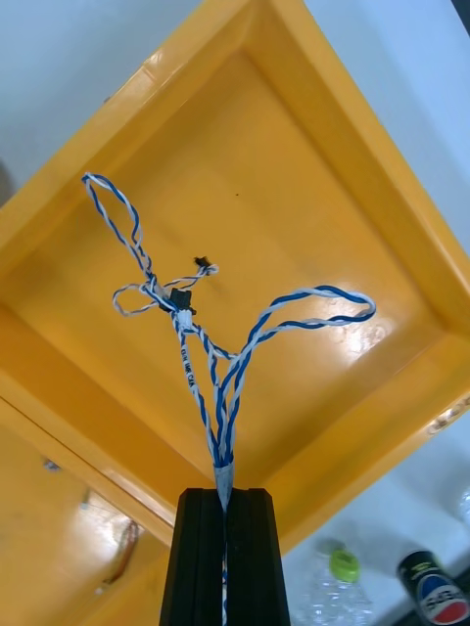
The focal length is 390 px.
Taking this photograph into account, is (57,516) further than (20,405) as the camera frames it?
Yes

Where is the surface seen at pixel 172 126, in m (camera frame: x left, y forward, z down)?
(0.040, 0.286, -0.138)

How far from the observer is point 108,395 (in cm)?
33.7

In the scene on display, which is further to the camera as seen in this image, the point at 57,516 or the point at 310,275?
the point at 57,516

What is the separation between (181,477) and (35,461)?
134mm

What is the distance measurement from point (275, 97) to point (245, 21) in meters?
0.061

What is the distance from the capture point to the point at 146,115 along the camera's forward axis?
0.809ft

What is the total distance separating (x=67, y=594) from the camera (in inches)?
15.49

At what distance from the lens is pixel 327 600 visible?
1.390ft

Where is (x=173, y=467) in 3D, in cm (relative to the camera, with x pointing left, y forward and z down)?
(4.7, 34.3, 13.8)

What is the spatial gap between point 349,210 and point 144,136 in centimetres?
17.2

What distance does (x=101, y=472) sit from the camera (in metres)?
0.288

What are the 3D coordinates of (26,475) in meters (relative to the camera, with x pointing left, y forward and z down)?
(0.183, 0.350, 0.150)

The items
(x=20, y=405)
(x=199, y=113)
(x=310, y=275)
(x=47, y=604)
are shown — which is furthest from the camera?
(x=47, y=604)

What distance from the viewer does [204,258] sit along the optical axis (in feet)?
1.037

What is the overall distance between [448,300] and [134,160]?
0.903 feet

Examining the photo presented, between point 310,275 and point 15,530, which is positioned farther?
point 15,530

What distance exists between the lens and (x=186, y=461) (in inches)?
14.41

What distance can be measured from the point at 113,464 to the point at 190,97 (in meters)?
0.277

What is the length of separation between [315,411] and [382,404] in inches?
2.40

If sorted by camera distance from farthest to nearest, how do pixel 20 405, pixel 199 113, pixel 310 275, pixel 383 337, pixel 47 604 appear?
1. pixel 47 604
2. pixel 383 337
3. pixel 310 275
4. pixel 199 113
5. pixel 20 405

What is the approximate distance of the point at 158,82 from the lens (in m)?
0.220

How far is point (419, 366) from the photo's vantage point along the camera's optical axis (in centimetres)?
35.6
